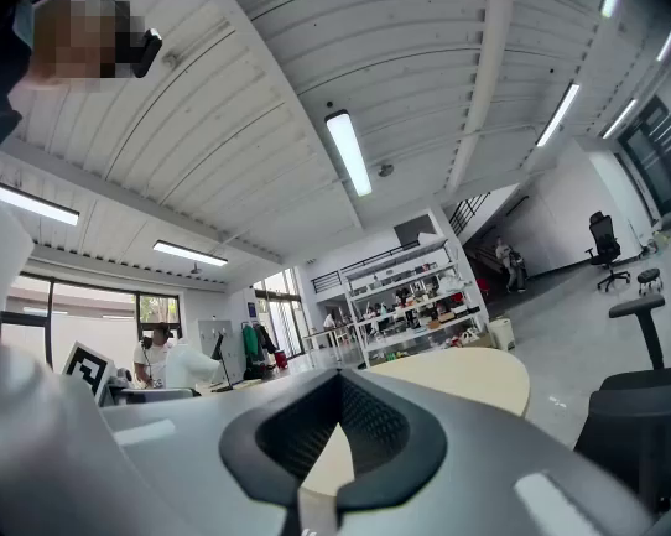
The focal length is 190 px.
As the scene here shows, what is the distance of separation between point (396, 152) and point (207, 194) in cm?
232.3

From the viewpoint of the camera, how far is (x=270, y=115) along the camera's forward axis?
132.9 centimetres

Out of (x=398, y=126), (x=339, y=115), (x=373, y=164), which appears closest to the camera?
(x=339, y=115)

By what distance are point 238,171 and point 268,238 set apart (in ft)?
4.877

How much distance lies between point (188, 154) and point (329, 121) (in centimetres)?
132.3

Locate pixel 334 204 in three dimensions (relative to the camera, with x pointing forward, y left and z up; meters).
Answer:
(2.843, 0.012, 0.987)

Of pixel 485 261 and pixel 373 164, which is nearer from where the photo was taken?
pixel 373 164

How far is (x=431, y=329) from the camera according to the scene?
253.4 cm

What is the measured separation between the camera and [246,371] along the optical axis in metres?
3.998

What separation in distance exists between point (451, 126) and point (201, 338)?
5.269m

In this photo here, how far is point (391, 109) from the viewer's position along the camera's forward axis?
1534 mm

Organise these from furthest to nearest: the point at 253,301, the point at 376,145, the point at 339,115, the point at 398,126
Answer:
1. the point at 253,301
2. the point at 376,145
3. the point at 398,126
4. the point at 339,115

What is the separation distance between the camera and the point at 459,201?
3.012 m

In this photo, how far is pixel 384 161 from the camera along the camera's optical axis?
2209 mm

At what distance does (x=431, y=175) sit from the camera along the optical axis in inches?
105.05

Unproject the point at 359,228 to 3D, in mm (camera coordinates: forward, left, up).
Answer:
(3438, -449, 745)

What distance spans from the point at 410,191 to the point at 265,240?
266.9 cm

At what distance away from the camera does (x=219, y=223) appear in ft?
7.856

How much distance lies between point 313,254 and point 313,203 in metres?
1.312

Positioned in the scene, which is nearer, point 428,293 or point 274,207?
point 274,207

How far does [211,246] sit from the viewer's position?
110.15 inches

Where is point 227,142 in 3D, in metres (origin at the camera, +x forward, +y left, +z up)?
(1.423, 1.001, 1.162)

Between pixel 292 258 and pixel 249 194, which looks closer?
pixel 249 194
